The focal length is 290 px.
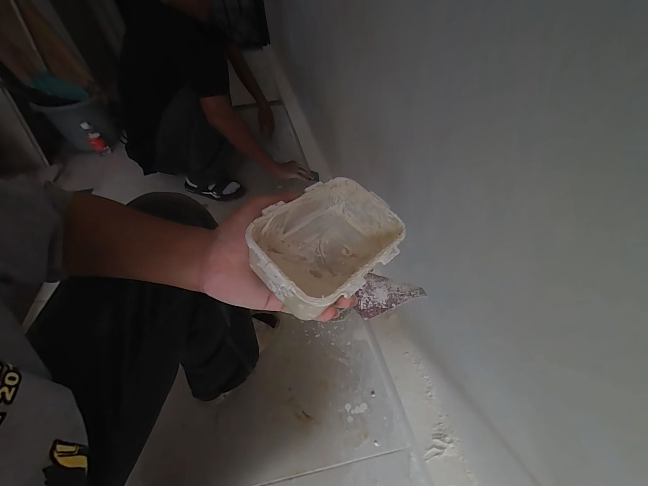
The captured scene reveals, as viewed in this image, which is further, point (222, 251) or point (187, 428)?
point (187, 428)

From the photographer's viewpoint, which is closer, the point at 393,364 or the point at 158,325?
the point at 158,325

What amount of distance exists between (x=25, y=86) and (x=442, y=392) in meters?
1.87

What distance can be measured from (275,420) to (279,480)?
11.1 centimetres

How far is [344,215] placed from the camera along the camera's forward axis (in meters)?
0.33

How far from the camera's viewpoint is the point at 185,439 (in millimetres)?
655

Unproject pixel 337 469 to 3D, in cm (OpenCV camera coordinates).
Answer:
(2.9, 47.5, 60.6)

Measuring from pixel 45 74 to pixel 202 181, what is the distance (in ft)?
2.59

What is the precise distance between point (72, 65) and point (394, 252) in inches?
66.70

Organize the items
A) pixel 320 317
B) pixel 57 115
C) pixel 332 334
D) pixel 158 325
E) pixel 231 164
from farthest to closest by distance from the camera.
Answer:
1. pixel 57 115
2. pixel 231 164
3. pixel 332 334
4. pixel 158 325
5. pixel 320 317

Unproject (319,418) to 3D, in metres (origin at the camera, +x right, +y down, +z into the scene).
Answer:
(-0.011, 0.407, 0.668)

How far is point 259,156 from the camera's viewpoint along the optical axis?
102.9 cm

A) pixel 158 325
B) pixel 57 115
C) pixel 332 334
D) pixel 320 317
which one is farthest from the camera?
pixel 57 115

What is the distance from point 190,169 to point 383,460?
1120 mm

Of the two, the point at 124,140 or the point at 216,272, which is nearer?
the point at 216,272

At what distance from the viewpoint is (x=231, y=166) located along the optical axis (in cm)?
109.2

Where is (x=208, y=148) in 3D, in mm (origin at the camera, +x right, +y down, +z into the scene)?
(-414, -340, 1031)

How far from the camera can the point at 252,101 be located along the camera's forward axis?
1486 mm

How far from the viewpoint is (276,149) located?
4.946ft

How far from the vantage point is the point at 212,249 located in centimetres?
25.4

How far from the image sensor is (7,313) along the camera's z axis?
0.25m

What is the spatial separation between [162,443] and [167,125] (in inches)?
40.34

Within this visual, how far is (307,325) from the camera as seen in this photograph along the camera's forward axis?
32.03 inches
